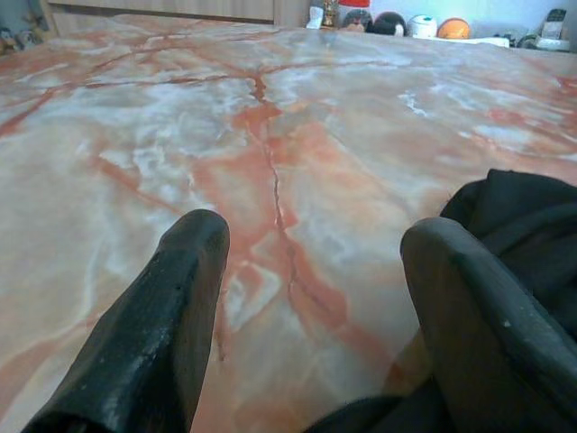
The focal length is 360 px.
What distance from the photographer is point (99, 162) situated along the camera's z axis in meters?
0.25

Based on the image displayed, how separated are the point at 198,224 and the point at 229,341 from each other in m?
0.07

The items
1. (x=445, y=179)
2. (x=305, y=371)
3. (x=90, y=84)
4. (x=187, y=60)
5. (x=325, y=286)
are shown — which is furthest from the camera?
(x=187, y=60)

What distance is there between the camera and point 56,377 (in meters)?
0.13

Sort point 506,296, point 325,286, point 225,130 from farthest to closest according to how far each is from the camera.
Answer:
point 225,130, point 325,286, point 506,296

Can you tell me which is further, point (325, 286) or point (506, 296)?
point (325, 286)

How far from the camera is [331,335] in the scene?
0.14 metres

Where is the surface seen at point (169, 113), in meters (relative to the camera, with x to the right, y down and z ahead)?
(-0.104, -0.091, 0.320)

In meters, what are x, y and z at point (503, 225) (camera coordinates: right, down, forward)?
(0.093, 0.004, 0.155)

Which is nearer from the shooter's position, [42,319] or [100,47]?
[42,319]

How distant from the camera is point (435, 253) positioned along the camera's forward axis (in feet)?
0.27

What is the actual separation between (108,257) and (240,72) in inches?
12.59

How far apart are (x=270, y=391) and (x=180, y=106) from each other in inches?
11.06

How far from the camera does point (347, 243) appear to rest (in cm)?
18.7

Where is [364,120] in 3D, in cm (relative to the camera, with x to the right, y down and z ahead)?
(6.9, -8.6, 32.6)

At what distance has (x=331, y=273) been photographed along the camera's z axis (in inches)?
6.65

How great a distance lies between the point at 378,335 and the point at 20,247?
6.77 inches

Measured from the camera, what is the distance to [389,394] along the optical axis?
0.12m

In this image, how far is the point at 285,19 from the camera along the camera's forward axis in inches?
39.93

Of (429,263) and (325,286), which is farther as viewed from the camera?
(325,286)

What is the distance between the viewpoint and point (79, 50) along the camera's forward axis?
503 millimetres

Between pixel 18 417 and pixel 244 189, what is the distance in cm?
14.7
